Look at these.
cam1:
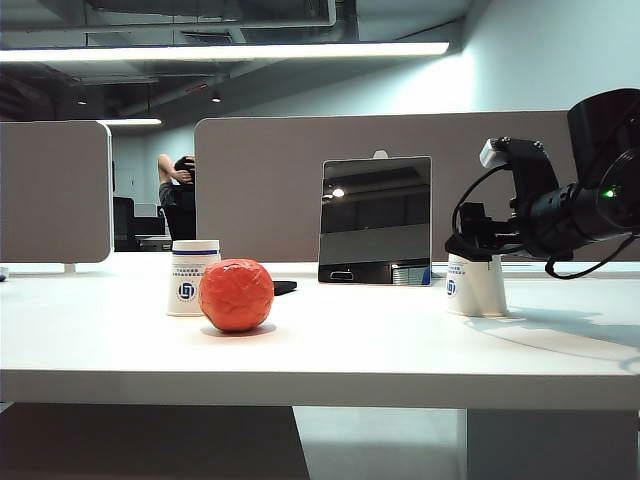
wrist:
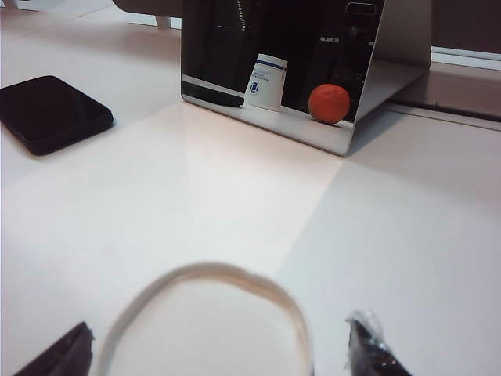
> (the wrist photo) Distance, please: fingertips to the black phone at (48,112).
338mm
